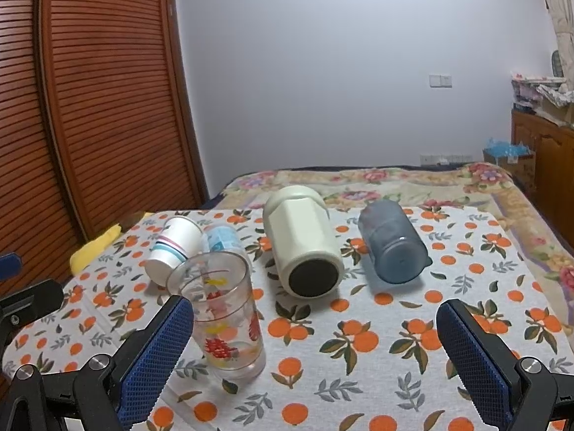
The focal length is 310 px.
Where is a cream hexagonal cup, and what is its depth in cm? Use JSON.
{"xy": [303, 246], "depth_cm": 30.4}
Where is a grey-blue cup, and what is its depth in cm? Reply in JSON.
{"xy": [392, 248], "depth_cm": 31.4}
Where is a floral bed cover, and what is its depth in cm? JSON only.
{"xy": [422, 182], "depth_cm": 130.7}
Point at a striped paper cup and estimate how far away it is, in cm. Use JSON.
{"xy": [174, 243], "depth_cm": 36.6}
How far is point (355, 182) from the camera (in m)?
1.388
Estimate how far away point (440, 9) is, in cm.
168.1
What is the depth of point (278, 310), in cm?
31.7
